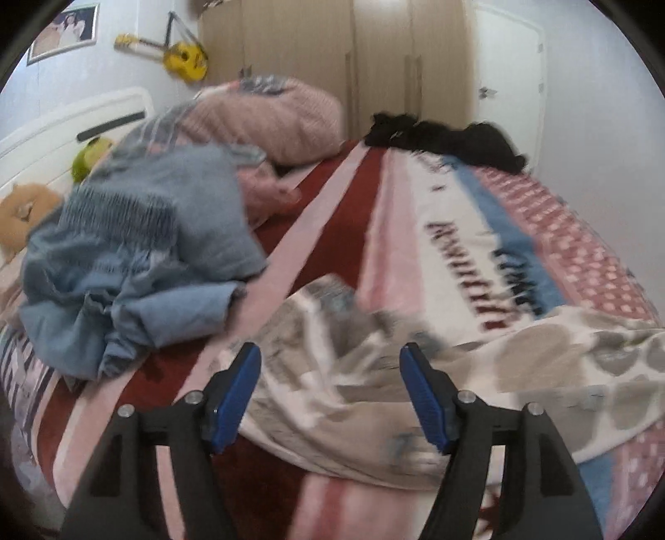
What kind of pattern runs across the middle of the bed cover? It has broad stripes in dark red, pink, cream and blue.
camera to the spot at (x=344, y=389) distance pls 17.0 centimeters
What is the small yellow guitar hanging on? The wall
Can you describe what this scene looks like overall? This is a bedroom seen from above a bed, with several pieces of clothing or cloth lying on it, including a light blue denim item and a black garment. Behind the bed are a light wood wardrobe and a white door, and a yellow guitar and a framed picture hang on the wall. Two dark gripper fingers with blue pads reach in from the bottom of the view.
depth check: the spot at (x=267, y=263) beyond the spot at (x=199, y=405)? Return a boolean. True
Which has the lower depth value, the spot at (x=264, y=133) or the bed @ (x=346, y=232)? The bed @ (x=346, y=232)
